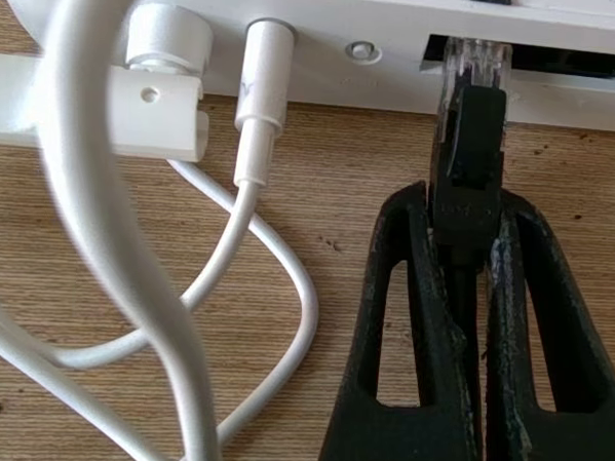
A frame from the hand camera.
[request] Give me the range from the camera to the surface at (142, 38). Report lengths in mm.
[reply] roughly 113 mm
[request] Distance of the surface at (92, 360) from the lens? Report lengths in mm.
[reply] roughly 103 mm
[request] Please determine how far apart the surface at (92, 360) and the surface at (374, 115) are. Report lengths in mm.
[reply] roughly 71 mm
[request] What's the distance to the surface at (84, 456) from the camera position? Report lengths in mm.
[reply] roughly 112 mm
[request] Judge whether the surface at (44, 276) lies more than 60 mm away from the camera. Answer yes or no.
[reply] yes
[request] How far back from the lens is the surface at (374, 115)? Report lengths in mm.
[reply] roughly 137 mm
[request] So how far away from us is the surface at (539, 104) in this picture? Report lengths in mm.
[reply] roughly 128 mm
[request] How far is the surface at (194, 137) from me, looking through this camera? Report lengths in mm.
[reply] roughly 110 mm
